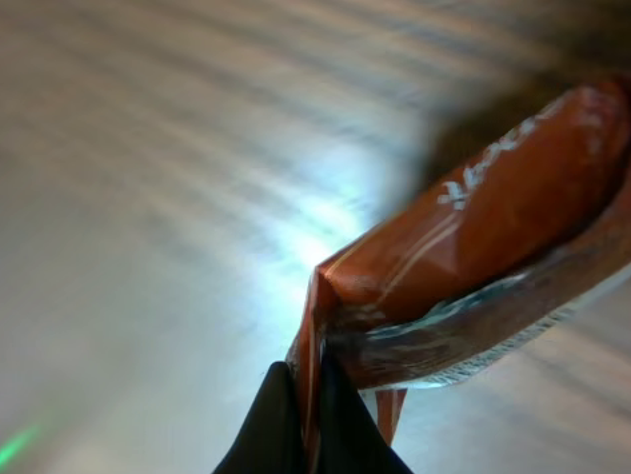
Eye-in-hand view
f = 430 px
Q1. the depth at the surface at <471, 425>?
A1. 0.129 metres

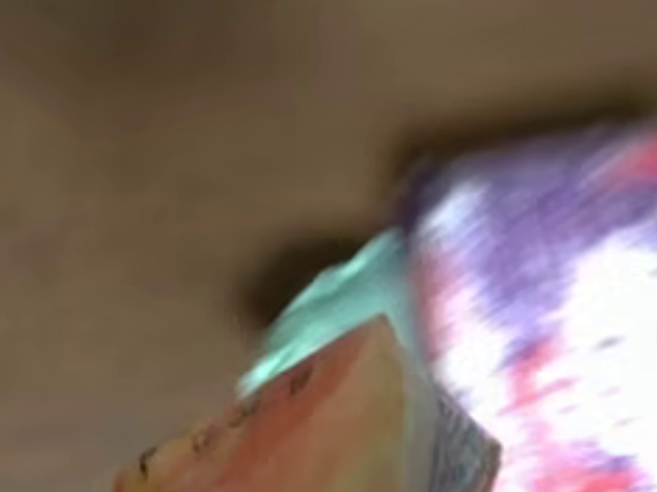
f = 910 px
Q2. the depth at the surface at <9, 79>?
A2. 0.335 metres

